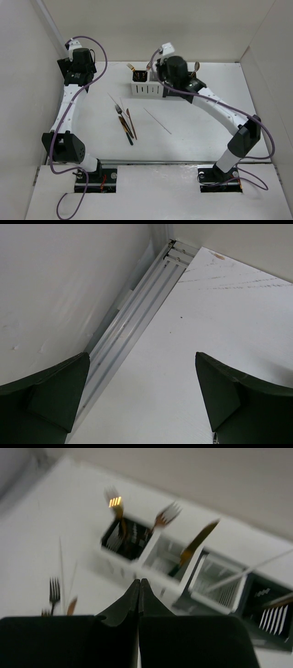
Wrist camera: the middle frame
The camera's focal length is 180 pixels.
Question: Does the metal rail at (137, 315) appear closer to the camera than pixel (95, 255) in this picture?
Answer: no

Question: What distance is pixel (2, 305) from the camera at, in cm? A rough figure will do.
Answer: ~27 cm

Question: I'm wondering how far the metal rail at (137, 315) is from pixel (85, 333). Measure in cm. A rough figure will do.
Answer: ~15 cm

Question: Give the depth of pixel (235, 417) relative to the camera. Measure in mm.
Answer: ~82 mm

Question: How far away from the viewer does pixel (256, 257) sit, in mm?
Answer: ~426 mm

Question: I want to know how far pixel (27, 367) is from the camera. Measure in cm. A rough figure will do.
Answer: ~36 cm

